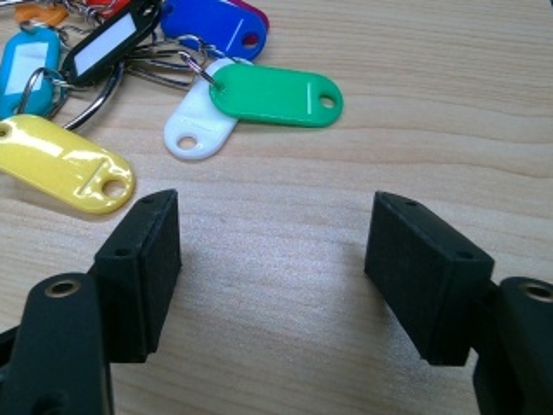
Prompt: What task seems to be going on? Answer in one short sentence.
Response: The gripper seems to be getting ready to pick up colourful key tags from a table.

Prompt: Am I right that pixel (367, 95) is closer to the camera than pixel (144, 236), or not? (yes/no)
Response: no

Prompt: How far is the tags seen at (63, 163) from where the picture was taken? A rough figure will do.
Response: 110 mm

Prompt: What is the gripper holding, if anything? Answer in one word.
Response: Nothing

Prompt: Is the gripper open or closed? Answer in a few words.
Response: The gripper is open.

